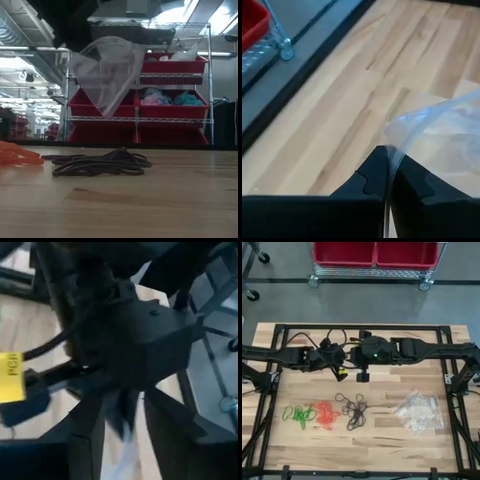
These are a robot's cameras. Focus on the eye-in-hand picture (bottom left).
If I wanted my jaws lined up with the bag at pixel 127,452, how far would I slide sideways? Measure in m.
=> right by 0.029 metres
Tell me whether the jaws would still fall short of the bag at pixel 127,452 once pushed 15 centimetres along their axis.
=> yep
